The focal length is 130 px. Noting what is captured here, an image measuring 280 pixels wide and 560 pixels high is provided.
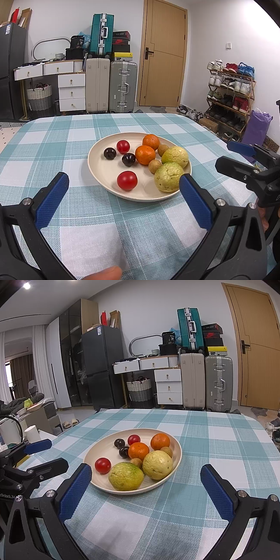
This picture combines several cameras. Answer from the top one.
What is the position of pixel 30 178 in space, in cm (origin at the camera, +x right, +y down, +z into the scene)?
(-22.8, 8.6, 20.0)

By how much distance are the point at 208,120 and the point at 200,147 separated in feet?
5.34

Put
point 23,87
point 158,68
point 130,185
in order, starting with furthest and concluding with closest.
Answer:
point 158,68, point 23,87, point 130,185

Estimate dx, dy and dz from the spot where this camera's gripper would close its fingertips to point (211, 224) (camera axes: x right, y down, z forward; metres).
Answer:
(0.060, 0.019, -0.074)

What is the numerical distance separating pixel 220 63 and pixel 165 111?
1.40 m

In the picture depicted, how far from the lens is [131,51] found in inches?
76.38

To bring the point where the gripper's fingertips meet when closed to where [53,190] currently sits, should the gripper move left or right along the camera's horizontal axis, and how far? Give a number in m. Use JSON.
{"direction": "left", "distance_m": 0.042}

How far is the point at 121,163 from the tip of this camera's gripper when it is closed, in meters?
0.17

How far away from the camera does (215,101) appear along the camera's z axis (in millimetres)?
1716

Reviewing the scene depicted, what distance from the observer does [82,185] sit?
0.749 ft

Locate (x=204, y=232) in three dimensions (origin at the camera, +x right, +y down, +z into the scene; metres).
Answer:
(0.116, 0.158, 0.166)

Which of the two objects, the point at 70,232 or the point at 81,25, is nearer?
the point at 70,232

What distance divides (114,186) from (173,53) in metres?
2.74

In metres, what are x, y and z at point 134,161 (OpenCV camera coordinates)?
(-0.011, 0.047, 0.293)

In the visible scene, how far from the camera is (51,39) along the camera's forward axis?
1.31m

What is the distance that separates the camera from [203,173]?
1.003ft

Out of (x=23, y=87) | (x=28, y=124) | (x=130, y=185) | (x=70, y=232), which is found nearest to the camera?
(x=70, y=232)

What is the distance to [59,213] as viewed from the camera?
16.2 centimetres

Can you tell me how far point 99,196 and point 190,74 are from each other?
112.90 inches

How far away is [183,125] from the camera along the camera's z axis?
58.2 cm

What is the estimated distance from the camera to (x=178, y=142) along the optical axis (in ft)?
1.41

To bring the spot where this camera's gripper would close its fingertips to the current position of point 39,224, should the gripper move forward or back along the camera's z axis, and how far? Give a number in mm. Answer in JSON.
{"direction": "back", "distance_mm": 82}

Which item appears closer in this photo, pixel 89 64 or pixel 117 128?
pixel 117 128

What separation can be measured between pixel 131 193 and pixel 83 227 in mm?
106

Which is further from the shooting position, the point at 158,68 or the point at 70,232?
the point at 158,68

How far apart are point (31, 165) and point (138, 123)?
0.40 metres

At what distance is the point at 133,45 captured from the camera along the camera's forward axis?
6.198ft
